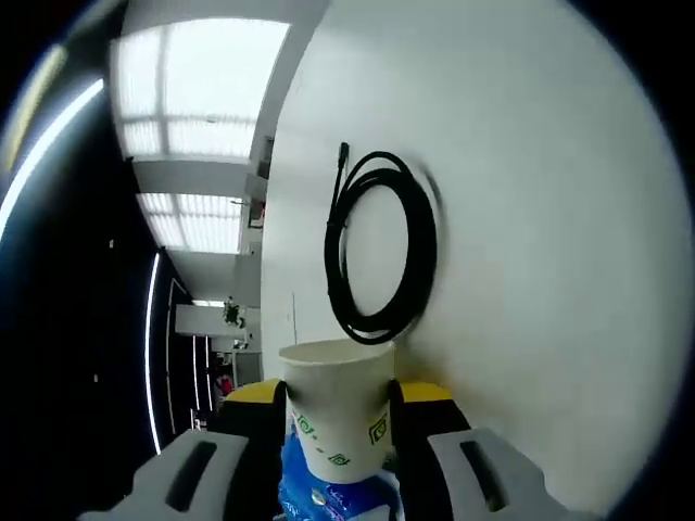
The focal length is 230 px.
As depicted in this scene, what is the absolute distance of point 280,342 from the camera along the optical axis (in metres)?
0.497

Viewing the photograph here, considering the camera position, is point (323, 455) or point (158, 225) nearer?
point (323, 455)

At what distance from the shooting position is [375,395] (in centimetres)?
9.7

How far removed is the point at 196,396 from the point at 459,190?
255.46 inches

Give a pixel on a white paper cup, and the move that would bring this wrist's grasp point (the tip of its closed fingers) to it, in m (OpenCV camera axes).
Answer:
(337, 407), offset (0.000, 0.009, -0.033)

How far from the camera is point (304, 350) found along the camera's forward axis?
0.144m

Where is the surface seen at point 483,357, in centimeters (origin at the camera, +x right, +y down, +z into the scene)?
(6.4, 3.7, 8.5)

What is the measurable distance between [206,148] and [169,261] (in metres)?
3.740

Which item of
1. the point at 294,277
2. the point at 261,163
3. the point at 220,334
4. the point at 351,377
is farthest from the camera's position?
the point at 220,334

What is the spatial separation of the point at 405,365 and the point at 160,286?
5699mm

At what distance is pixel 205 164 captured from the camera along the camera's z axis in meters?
2.207

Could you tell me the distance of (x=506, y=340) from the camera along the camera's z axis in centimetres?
7.6

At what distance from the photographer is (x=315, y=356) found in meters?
0.138

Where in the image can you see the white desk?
(543, 217)

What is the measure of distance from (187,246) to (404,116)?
200.87 inches

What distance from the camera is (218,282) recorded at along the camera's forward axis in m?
5.705

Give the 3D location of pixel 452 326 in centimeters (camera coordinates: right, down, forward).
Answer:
(5.5, 2.5, 10.5)

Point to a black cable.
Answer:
(382, 250)

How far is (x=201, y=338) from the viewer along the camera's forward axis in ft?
16.978
